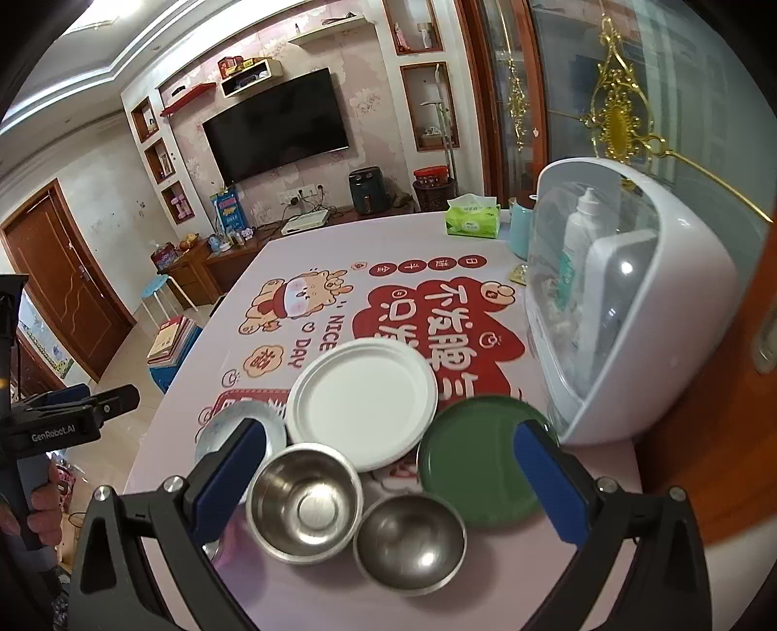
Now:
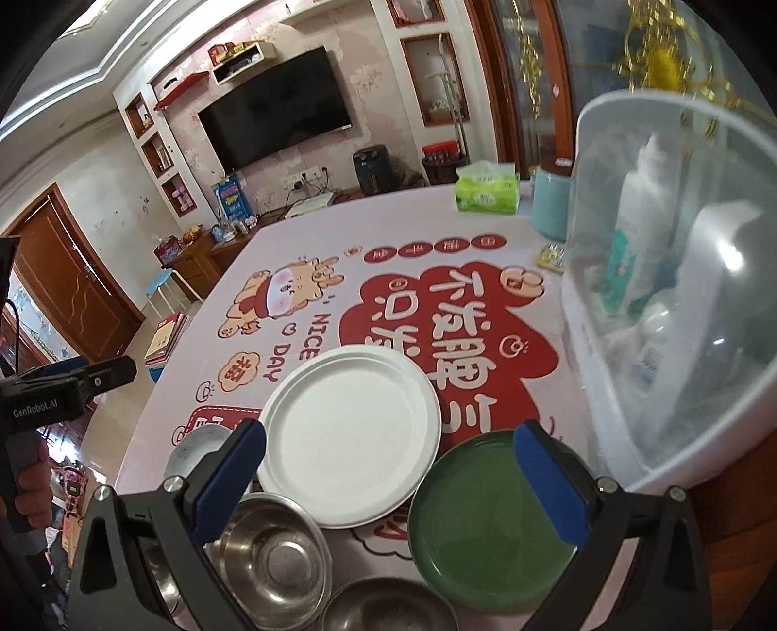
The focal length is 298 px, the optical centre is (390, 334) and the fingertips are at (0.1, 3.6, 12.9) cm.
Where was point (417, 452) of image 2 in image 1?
[420, 413]
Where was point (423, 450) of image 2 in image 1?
[424, 412]
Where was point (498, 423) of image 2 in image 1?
[479, 393]
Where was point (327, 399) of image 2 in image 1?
[346, 379]
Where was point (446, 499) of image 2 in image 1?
[443, 446]
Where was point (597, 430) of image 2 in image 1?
[552, 395]
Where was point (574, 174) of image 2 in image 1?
[534, 213]
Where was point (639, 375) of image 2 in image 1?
[574, 346]
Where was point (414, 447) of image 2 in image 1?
[417, 411]
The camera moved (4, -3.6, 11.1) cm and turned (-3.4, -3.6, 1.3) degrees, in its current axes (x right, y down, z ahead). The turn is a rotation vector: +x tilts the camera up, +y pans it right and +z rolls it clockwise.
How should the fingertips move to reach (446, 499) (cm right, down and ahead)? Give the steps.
In image 1: (443, 446)
Lens distortion: too large to triangulate
Depth by eye ≈ 24.1 cm
Right of the camera ≈ 5.2 cm
Down from the camera ≈ 15.3 cm
Offset = (right, down, depth) - fingertips = (5.2, 15.3, 24.1) - (0.1, 3.6, 12.9) = (5.1, 11.7, 11.2) cm
Between the fingers? no
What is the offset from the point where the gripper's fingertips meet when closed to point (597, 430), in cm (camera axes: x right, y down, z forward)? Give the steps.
In image 1: (552, 395)
Lens distortion: too large to triangulate
Depth by eye ≈ 18.1 cm
Right of the camera ≈ 16.1 cm
Down from the camera ≈ 7.5 cm
Offset = (right, down, depth) - fingertips = (16.1, 7.5, 18.1) - (0.1, 3.6, 12.9) = (16.0, 3.9, 5.2) cm
Between the fingers? no
